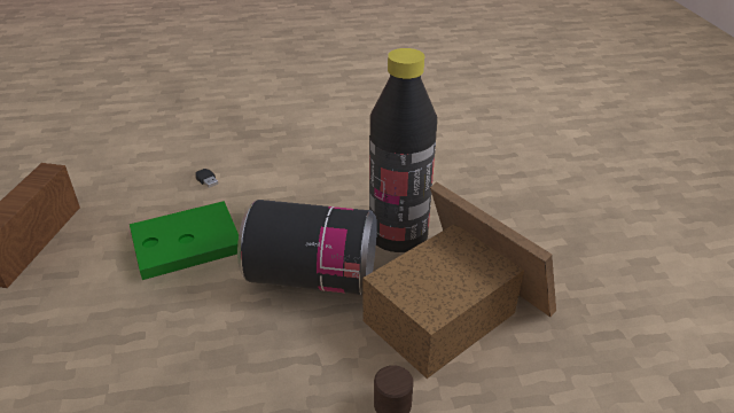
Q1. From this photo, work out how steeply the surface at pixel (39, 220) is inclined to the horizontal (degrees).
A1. 90°

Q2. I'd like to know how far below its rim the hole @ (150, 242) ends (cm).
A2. 0.4 cm

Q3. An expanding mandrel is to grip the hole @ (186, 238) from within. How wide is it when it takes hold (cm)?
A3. 1.5 cm

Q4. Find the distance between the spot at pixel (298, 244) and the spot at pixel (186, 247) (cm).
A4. 13.5 cm

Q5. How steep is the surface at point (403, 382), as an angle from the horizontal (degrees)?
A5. 0°

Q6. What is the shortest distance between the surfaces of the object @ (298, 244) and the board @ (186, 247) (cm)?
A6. 1.7 cm

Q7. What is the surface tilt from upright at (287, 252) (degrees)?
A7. 31°

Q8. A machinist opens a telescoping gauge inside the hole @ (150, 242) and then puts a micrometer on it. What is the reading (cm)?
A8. 1.5 cm

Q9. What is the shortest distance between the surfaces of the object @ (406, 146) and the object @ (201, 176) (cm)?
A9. 18.1 cm

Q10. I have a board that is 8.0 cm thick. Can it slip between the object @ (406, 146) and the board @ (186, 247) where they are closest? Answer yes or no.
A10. yes

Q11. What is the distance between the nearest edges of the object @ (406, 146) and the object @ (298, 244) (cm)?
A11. 1.3 cm

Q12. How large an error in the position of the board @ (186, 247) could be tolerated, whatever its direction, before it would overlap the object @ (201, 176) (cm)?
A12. 4.4 cm

